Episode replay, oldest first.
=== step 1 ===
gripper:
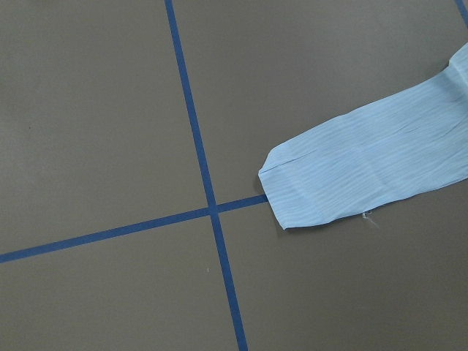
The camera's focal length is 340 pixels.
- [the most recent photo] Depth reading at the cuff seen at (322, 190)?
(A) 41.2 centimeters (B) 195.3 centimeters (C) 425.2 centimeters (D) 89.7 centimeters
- (A) 41.2 centimeters
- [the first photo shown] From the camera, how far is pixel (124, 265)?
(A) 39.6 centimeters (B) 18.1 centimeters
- (A) 39.6 centimeters
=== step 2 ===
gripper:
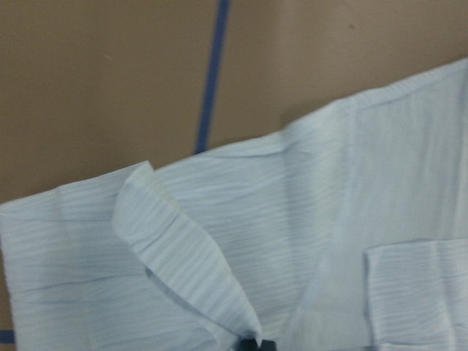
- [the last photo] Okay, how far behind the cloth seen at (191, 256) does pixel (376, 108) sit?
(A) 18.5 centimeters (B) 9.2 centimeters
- (B) 9.2 centimeters
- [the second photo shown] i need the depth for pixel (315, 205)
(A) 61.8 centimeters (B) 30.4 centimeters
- (B) 30.4 centimeters
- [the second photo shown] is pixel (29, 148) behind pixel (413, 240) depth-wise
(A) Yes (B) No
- (B) No
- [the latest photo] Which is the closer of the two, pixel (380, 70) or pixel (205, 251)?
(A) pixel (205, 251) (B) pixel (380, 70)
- (A) pixel (205, 251)
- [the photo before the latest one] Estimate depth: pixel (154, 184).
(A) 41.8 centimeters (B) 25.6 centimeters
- (A) 41.8 centimeters
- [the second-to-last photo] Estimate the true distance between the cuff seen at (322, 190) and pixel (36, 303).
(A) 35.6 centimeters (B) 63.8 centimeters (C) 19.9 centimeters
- (A) 35.6 centimeters
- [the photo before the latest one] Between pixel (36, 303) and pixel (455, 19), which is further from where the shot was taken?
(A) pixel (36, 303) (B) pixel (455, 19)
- (B) pixel (455, 19)
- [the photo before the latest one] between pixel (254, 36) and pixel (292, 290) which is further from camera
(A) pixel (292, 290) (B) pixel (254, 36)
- (B) pixel (254, 36)
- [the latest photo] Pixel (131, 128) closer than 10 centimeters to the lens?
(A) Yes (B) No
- (B) No
